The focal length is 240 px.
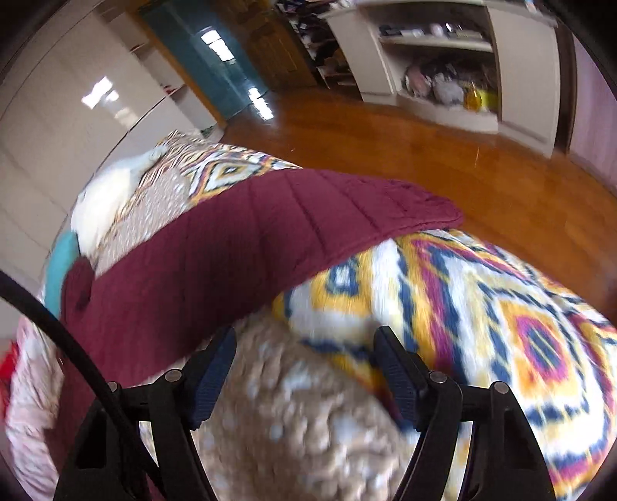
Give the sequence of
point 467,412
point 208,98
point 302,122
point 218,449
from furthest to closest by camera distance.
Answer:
point 208,98
point 302,122
point 218,449
point 467,412

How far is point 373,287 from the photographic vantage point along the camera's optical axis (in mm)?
137

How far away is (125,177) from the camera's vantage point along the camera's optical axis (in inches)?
23.65

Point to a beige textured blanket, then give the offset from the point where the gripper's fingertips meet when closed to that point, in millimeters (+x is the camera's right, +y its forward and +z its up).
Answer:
[292, 424], offset (-8, -21, -49)

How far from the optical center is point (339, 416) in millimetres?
101

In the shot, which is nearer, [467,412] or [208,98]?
[467,412]

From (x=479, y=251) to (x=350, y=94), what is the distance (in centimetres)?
183.7

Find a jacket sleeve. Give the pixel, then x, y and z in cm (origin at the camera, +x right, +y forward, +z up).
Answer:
[239, 246], at (-5.1, 17.9, 1.5)

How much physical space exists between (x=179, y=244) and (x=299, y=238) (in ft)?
0.424

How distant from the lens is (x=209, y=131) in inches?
81.22

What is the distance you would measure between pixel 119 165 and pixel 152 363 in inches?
31.90

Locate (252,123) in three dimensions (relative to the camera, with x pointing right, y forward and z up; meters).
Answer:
(-0.501, 1.923, 1.361)

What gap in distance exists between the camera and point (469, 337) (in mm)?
93

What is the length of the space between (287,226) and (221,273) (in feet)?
0.199

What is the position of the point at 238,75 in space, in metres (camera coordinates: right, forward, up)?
(-0.821, 2.155, 2.365)

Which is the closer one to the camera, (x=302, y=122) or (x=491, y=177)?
(x=491, y=177)

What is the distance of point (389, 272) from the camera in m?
0.138

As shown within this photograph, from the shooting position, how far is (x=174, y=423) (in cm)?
4.9

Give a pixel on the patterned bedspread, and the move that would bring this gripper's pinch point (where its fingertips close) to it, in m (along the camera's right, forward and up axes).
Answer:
(481, 308), offset (0.091, -0.031, 0.015)

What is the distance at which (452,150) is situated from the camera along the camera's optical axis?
77.3 centimetres

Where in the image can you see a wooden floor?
[424,153]
